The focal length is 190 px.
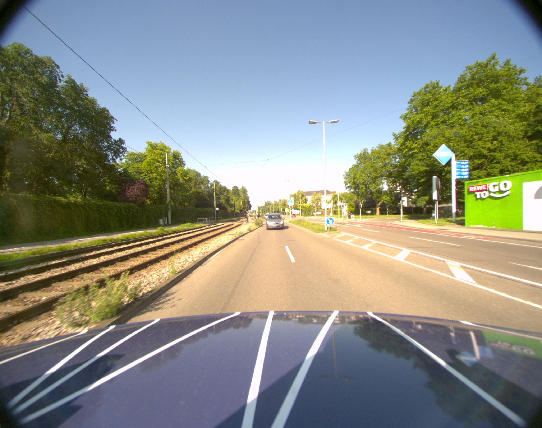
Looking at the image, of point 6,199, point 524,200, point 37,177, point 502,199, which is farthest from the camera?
point 37,177

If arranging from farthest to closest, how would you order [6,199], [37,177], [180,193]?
[180,193], [37,177], [6,199]

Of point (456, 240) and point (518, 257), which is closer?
point (518, 257)

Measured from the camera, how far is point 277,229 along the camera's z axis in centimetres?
1997

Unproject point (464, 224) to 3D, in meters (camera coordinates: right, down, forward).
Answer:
(17.74, 0.76, 17.56)

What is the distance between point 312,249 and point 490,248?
7.61 metres

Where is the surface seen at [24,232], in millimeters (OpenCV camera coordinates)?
(-14584, 985, 11228)

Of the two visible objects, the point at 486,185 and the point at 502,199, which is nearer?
the point at 502,199

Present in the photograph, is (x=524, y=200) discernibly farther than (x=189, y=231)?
No

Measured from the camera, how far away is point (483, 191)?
47.7 feet

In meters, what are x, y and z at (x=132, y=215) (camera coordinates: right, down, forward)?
(-15.02, -0.07, 20.47)

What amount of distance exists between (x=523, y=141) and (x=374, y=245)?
2826 centimetres

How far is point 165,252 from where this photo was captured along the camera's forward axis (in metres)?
9.06

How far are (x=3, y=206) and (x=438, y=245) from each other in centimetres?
2272

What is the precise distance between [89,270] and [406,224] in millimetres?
25639

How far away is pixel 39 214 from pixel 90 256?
7.26m

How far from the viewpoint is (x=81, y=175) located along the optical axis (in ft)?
67.1

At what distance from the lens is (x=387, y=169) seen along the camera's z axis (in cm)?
5344

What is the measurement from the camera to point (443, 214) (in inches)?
1184

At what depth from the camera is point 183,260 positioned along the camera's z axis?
701cm

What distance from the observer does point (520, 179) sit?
12.4 metres

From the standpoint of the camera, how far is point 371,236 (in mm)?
12452

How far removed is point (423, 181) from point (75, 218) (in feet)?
124
